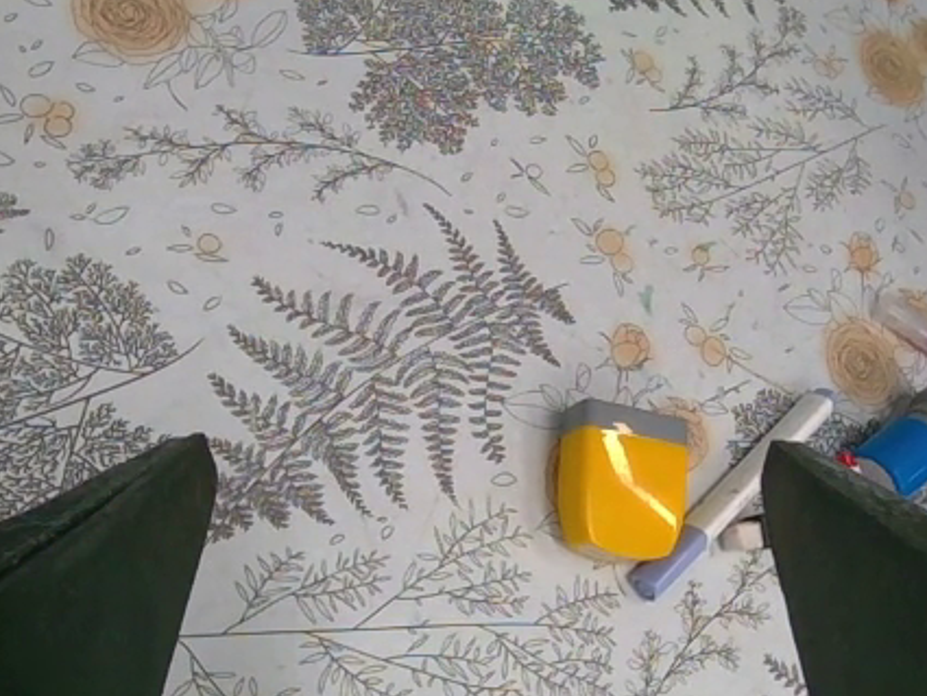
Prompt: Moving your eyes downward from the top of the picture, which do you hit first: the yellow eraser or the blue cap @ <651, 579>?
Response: the yellow eraser

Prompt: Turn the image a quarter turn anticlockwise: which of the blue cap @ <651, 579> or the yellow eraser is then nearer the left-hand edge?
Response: the yellow eraser

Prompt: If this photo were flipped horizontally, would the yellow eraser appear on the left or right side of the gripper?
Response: left

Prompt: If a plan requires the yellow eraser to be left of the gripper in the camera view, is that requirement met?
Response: no

